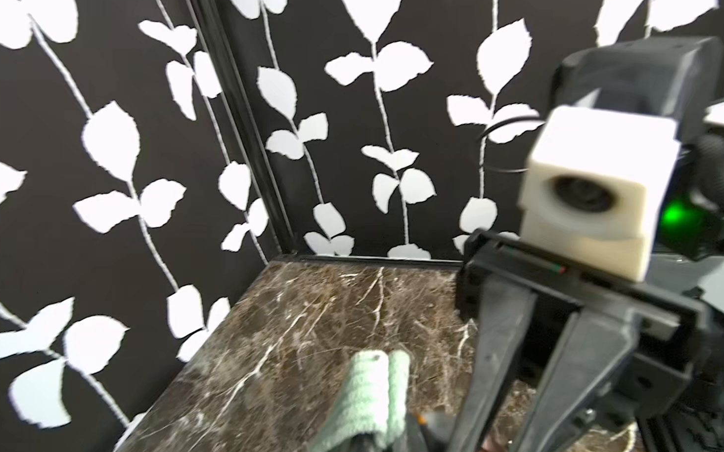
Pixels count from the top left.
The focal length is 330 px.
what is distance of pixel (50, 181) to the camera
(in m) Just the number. 0.464
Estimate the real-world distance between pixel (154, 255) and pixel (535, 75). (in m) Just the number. 0.706
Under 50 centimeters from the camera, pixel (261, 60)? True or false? False.
